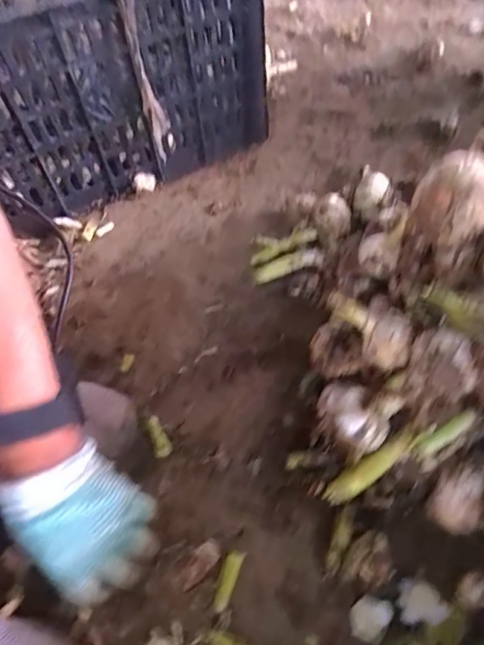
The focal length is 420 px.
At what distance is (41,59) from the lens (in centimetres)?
50.7

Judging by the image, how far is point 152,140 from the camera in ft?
2.03

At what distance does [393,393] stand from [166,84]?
494 mm

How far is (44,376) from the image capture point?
28.7cm

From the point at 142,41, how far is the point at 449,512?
0.58m

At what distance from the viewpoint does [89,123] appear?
576 mm

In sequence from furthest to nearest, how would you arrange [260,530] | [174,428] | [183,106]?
[183,106]
[174,428]
[260,530]

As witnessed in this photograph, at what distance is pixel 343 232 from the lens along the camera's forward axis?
477mm

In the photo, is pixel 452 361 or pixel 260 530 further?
pixel 260 530

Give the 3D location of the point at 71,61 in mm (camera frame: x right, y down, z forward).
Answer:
(-183, -275, 521)

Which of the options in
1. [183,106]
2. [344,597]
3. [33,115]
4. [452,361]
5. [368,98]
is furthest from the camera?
[368,98]

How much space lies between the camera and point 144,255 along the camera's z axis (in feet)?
1.91

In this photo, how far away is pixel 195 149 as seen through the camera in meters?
0.67

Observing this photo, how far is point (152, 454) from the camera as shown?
0.39 m

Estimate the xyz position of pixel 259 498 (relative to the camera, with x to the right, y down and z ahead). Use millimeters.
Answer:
(16, 158, 359)

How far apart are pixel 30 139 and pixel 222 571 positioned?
52.0 centimetres

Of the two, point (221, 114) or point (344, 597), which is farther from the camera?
point (221, 114)

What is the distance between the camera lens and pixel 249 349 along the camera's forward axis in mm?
471

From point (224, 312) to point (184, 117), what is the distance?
30.0 cm

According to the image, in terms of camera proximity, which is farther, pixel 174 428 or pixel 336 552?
pixel 174 428

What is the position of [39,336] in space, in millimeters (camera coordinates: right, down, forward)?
(-133, 12, 287)

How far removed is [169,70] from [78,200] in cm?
20.0
